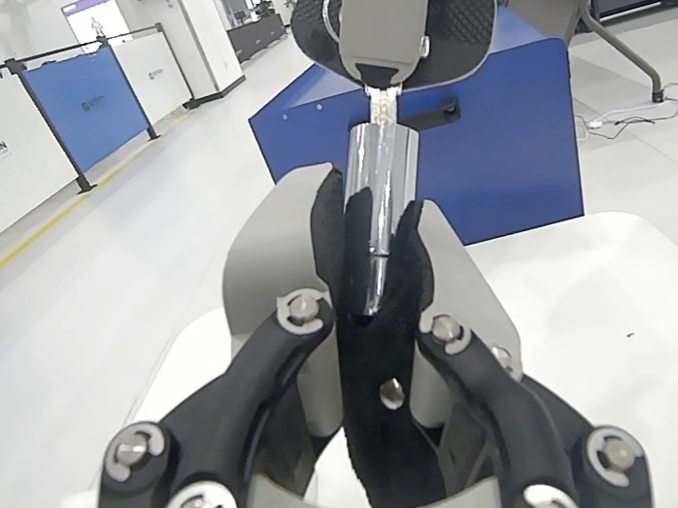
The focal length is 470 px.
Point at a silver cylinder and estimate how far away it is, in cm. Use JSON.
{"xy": [381, 166], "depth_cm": 12.2}
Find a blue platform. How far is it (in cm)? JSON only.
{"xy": [502, 170], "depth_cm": 60.1}
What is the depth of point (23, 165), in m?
3.409
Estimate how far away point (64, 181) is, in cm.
376.7
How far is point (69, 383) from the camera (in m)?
1.605
